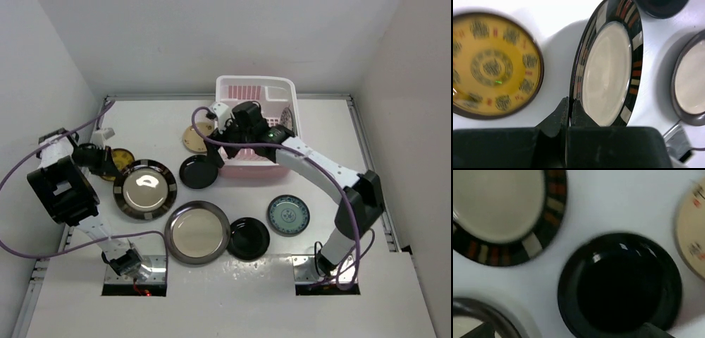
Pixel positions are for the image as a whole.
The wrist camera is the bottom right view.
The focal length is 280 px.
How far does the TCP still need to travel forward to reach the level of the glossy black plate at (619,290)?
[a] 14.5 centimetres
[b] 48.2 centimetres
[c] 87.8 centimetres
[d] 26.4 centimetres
a
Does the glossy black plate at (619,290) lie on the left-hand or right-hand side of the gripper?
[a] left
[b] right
b
